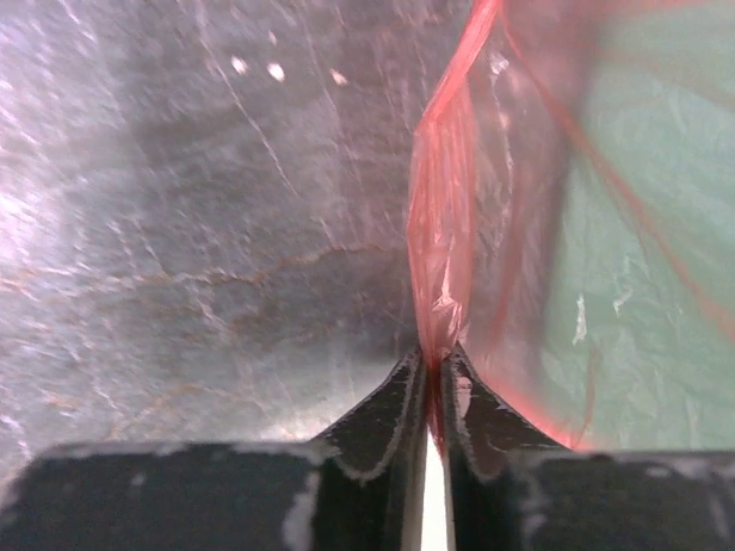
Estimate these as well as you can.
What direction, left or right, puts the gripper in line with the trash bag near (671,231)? right
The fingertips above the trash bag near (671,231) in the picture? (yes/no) No
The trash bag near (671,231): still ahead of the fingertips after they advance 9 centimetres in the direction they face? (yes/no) No
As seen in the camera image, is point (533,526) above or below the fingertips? Below
